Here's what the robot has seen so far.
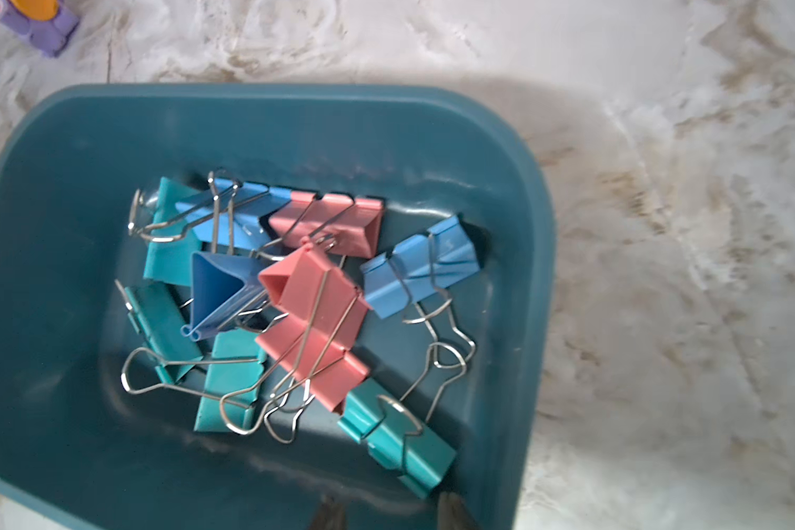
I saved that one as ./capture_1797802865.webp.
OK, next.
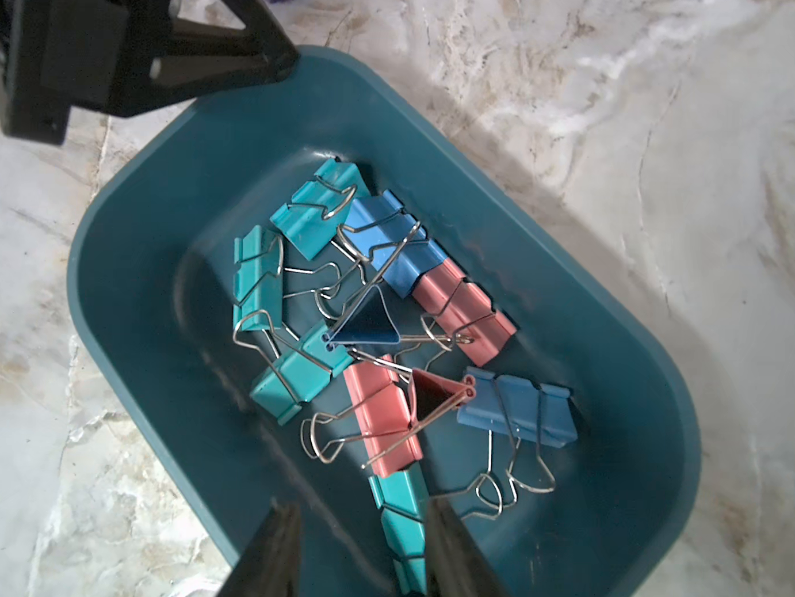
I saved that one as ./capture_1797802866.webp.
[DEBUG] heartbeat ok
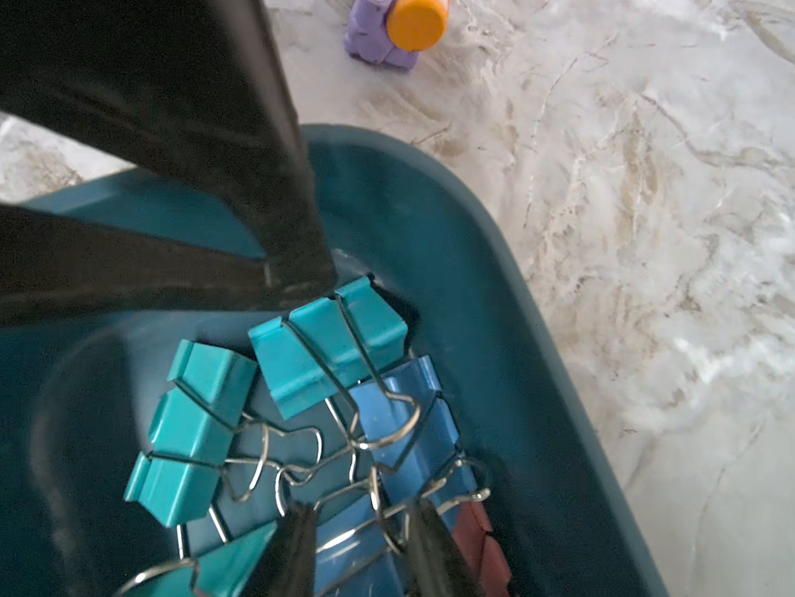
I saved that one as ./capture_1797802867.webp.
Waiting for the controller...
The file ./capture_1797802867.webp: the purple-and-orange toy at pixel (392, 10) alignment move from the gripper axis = Right: 1.1 cm; up: 11.5 cm.
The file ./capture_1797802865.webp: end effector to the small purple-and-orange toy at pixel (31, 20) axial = 22.5 cm.
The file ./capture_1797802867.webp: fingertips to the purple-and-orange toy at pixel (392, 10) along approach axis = 12.6 cm.
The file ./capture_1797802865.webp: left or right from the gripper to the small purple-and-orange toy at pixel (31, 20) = Left.
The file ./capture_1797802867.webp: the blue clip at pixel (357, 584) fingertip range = 4.7 cm.
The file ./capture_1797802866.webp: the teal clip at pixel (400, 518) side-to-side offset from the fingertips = Right: 1.7 cm.
